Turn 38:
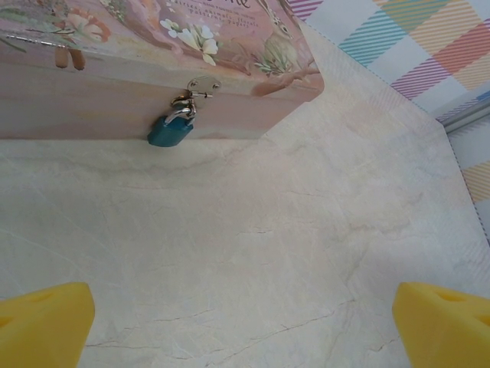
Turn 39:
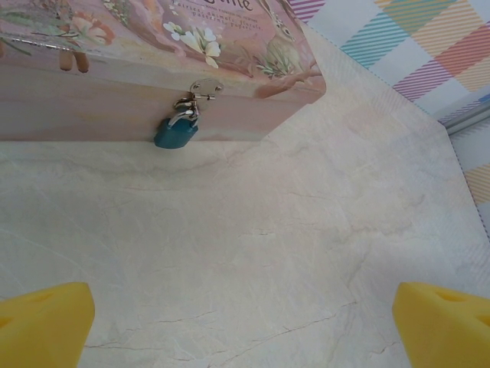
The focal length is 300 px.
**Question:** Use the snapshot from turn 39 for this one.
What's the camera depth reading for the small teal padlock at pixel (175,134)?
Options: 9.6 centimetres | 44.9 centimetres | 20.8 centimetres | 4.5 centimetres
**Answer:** 20.8 centimetres

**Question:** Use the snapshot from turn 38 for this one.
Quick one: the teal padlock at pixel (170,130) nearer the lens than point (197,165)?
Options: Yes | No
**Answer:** Yes

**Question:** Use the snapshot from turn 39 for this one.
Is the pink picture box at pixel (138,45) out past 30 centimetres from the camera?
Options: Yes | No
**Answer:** No

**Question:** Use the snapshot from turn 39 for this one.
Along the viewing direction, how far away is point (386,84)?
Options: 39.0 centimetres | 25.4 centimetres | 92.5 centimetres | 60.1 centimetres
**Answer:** 60.1 centimetres

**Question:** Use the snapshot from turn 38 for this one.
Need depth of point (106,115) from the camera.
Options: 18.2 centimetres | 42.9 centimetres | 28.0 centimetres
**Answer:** 18.2 centimetres

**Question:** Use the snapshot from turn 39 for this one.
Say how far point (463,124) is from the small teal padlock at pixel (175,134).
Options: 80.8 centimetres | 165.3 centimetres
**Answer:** 80.8 centimetres

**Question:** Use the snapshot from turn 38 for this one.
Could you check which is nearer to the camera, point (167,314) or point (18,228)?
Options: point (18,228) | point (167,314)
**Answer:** point (18,228)

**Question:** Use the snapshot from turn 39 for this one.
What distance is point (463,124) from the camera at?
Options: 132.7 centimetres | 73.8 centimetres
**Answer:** 73.8 centimetres

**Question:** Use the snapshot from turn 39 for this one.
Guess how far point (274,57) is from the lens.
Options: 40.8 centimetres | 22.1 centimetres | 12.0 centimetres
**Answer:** 22.1 centimetres

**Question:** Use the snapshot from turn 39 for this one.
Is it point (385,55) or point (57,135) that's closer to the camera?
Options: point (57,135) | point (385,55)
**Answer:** point (57,135)

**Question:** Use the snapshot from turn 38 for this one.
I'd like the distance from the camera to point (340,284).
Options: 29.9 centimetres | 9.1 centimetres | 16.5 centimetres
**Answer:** 29.9 centimetres

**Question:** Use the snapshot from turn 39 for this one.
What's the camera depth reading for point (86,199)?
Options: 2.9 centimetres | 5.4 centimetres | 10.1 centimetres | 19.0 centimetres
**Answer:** 19.0 centimetres

